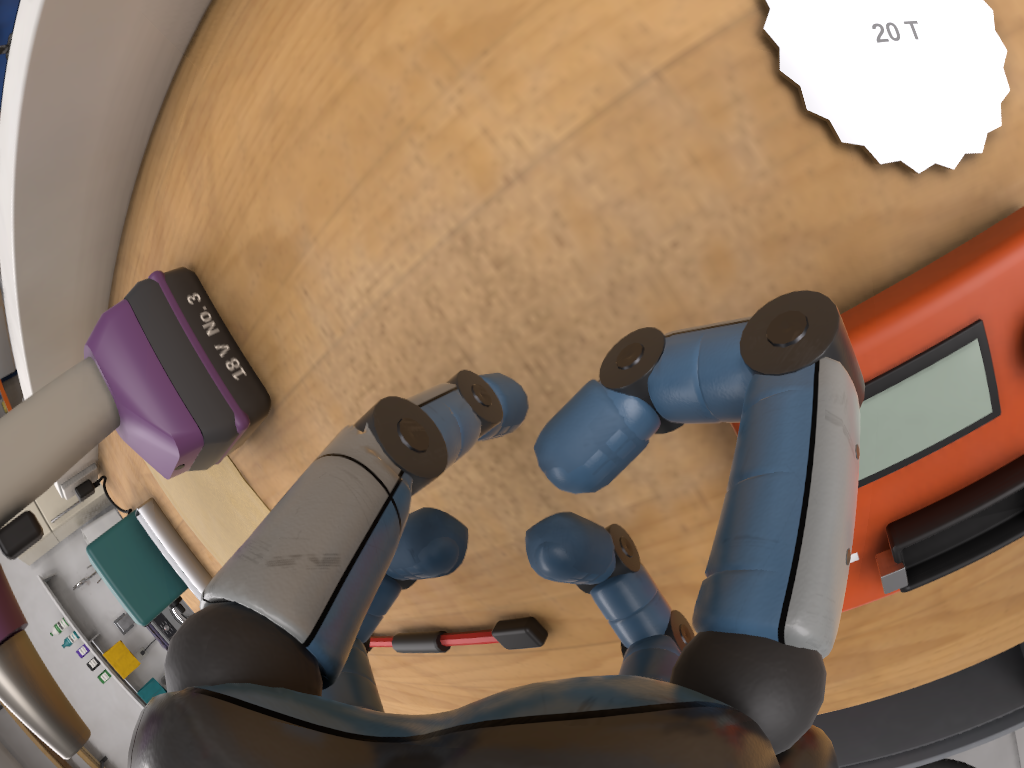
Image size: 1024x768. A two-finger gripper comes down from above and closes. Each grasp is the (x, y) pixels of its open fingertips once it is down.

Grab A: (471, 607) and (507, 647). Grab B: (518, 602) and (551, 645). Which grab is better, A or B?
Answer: A

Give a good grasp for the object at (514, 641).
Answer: [[446, 620], [474, 648]]

